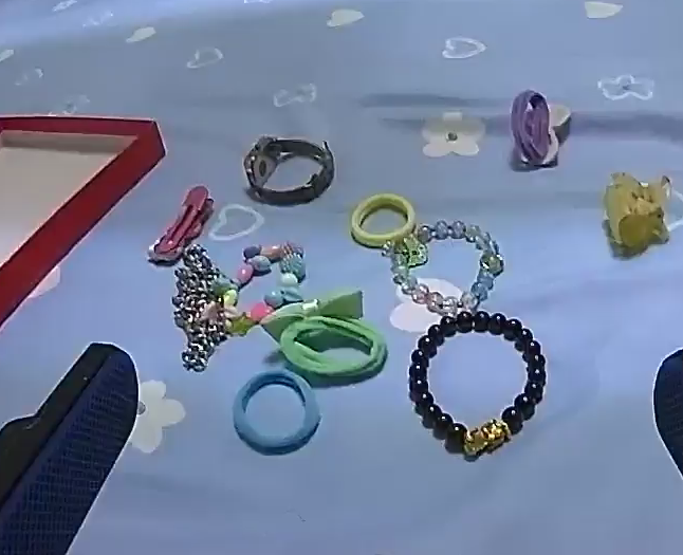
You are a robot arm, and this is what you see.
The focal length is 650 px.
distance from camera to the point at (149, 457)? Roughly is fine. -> approximately 27cm
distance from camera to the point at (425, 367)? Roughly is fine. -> approximately 28cm
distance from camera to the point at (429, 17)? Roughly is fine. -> approximately 56cm
